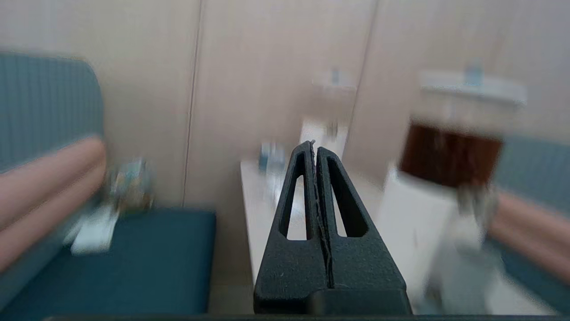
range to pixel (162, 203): 1.530 meters
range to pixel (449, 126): 0.532 meters
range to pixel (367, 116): 1.605 meters
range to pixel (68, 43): 1.176 meters
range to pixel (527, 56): 1.700 meters
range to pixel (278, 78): 1.430 meters
